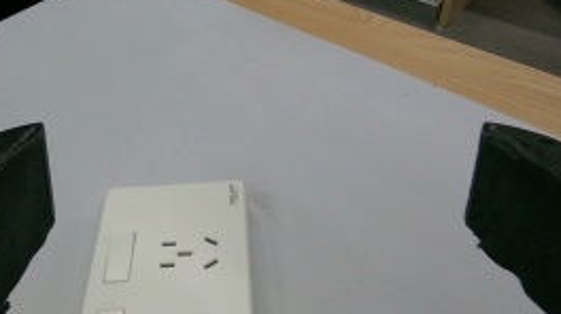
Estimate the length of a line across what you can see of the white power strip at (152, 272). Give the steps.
Actual size ≈ 8.4 cm
Endpoints: (90, 272), (249, 272)
Apparent size = 249 - 90 = 159 px
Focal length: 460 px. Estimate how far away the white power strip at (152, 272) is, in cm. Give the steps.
Distance = focal length · actual size / apparent size = 460 · 8.4 / 159 = 24.3 cm
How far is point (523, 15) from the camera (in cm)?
147.2
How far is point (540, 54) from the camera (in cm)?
132.4
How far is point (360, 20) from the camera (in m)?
0.476
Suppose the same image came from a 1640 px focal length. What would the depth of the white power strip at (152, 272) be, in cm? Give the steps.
Distance = focal length · actual size / apparent size = 1640 · 8.4 / 159 = 86.6 cm
